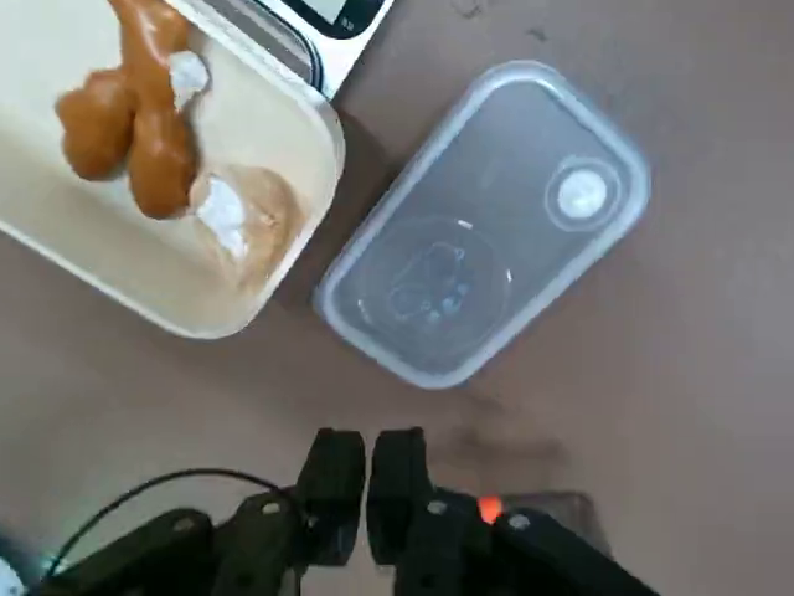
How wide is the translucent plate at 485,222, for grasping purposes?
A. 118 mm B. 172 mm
A.
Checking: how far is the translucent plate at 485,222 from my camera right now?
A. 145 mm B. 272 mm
B.
